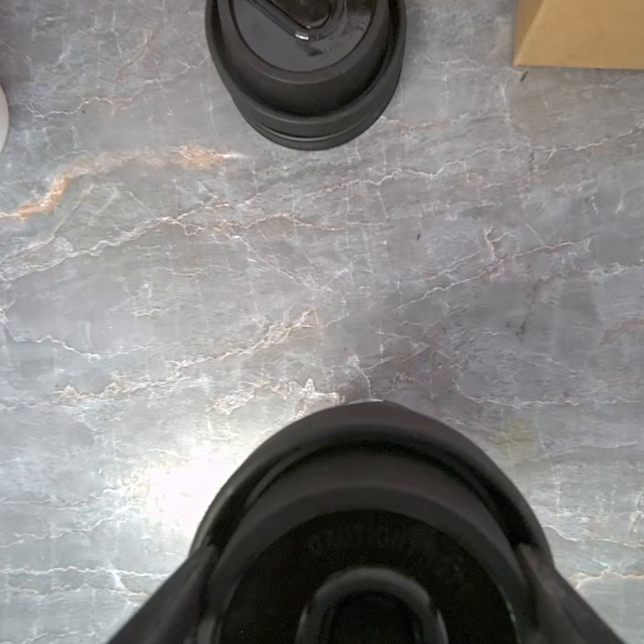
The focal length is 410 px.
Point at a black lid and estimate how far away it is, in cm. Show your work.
Pixel: (307, 49)
Edges: (218, 70), (400, 70)
Size in the image = 400 - 218 = 182 px
True size ≈ 8.0 cm
Depth = focal length · true size / size in the image = 410 · 8.0 / 182 = 18.0 cm
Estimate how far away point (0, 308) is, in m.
0.21
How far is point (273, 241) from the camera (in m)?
0.20
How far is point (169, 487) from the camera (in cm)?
21.0
